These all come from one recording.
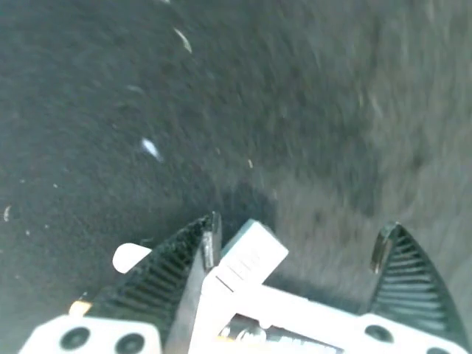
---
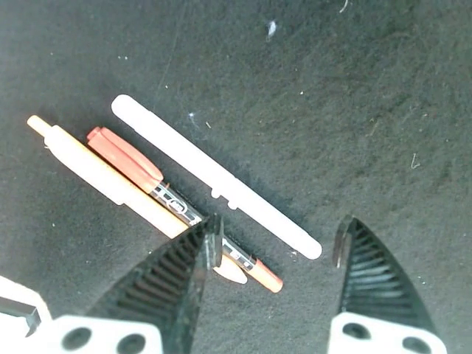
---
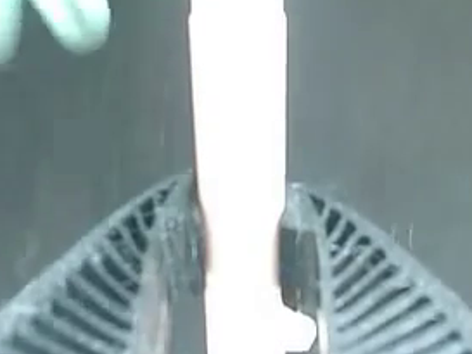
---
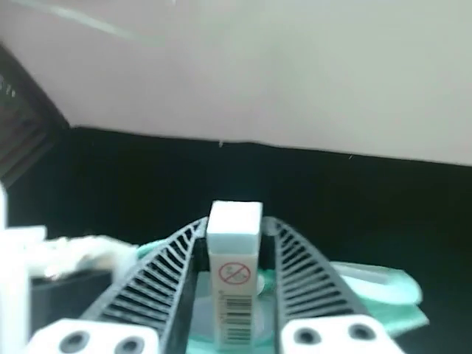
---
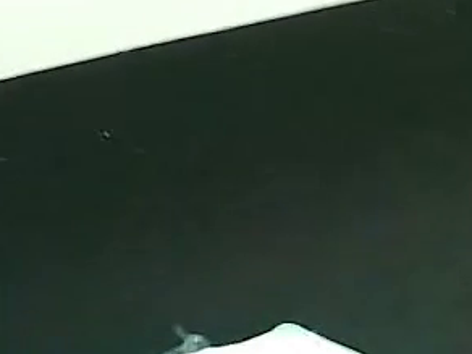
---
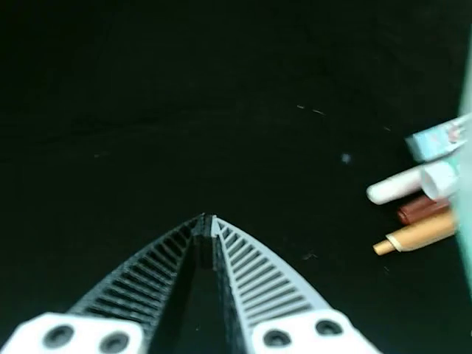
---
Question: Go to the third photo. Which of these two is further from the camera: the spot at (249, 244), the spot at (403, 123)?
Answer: spot at (403, 123)

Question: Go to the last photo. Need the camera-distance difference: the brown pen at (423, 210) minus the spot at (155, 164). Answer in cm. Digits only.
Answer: -5

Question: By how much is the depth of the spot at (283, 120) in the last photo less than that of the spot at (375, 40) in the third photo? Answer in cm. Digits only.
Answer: 5

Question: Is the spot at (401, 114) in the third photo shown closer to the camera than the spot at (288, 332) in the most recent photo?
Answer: No

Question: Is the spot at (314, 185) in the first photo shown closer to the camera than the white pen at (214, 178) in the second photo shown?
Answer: Yes

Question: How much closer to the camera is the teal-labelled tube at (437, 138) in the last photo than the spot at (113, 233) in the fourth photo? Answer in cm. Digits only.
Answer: 27

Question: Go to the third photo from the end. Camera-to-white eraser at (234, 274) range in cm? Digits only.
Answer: 12

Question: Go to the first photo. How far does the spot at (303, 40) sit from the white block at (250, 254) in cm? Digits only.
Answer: 8

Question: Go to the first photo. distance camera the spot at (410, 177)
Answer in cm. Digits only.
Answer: 13

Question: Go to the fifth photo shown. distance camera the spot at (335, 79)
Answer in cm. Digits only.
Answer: 29

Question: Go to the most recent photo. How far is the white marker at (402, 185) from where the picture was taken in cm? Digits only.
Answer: 21

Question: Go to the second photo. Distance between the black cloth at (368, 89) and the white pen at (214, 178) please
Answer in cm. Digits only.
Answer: 10

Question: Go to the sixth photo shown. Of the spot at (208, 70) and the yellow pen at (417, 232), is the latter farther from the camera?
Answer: No

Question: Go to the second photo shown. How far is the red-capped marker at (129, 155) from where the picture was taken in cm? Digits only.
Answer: 17

